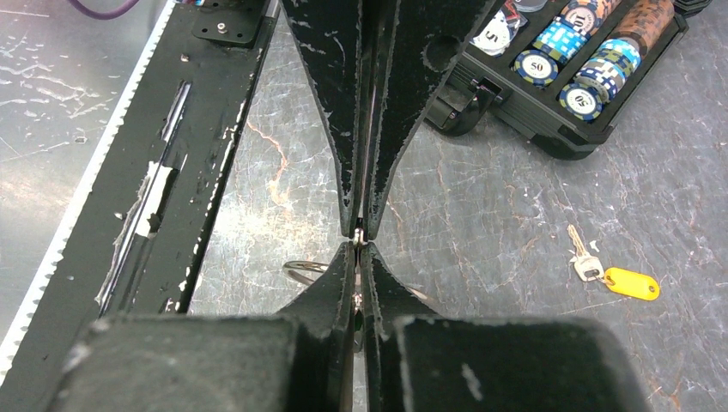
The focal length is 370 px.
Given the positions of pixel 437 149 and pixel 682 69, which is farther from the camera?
pixel 682 69

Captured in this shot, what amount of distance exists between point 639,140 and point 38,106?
61.8 centimetres

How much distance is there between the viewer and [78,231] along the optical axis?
327 millimetres

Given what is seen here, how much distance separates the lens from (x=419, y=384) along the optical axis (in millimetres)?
31

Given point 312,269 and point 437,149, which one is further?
point 437,149

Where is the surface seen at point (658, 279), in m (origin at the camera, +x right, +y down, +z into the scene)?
(0.267, 0.065, 0.331)

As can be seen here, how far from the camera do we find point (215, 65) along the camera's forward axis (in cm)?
39.9

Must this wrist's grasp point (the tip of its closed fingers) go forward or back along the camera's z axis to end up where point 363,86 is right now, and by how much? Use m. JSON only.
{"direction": "back", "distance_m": 0.055}

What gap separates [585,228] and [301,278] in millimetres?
267

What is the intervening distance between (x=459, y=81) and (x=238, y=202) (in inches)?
9.67

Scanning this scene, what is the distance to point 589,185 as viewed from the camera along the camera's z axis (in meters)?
0.363

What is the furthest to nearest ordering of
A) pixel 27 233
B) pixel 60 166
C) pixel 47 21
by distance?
pixel 47 21, pixel 60 166, pixel 27 233

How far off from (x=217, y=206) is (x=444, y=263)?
21.4 centimetres

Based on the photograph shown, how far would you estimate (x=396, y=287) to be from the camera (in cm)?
9.7

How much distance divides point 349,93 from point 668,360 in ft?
1.210

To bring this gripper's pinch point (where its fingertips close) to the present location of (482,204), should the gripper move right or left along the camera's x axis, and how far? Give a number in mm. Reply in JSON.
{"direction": "right", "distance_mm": 116}

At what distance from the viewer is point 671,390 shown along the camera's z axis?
0.979 ft

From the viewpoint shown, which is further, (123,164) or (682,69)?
(682,69)

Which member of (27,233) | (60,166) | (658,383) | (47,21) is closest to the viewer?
(658,383)

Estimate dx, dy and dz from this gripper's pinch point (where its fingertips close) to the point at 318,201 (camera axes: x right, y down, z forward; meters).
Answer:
(-0.040, -0.022, 0.199)

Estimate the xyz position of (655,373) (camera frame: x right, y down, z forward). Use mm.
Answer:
(241, 137, 303)

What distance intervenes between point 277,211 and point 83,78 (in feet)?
0.852

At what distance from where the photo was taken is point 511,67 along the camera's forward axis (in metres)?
0.351

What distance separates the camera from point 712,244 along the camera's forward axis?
34.5 centimetres

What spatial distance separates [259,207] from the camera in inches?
13.55

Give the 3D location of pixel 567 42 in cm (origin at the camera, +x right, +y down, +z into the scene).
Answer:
(19.6, -15.7, 35.0)

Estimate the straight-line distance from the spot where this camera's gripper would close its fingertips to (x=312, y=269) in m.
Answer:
0.184
